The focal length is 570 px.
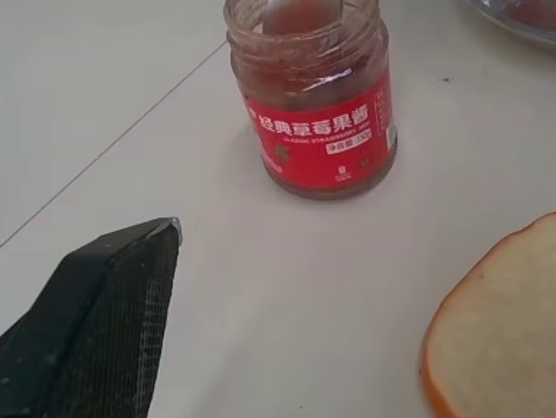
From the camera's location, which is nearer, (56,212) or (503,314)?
(503,314)

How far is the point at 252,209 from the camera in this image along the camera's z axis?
249mm

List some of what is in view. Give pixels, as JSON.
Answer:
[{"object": "bread", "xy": [545, 384]}]

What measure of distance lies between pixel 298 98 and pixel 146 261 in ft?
0.400

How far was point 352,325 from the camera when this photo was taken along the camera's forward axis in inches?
8.12

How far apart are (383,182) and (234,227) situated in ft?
0.219

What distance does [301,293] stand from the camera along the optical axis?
0.219m

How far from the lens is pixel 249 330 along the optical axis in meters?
0.213

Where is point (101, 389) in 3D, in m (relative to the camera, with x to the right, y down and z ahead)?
(-0.021, 0.022, 0.071)

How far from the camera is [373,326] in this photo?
0.204 metres

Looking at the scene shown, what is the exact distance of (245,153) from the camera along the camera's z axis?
0.885 ft

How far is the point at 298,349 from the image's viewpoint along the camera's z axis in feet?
0.671

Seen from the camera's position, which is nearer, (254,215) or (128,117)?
(254,215)

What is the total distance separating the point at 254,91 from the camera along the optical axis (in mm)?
204

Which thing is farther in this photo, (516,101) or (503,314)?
(516,101)

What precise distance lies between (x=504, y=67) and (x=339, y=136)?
0.378 ft

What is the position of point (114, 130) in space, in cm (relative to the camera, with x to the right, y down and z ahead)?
(-8.3, -4.1, 29.9)

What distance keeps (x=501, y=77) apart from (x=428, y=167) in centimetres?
6.8
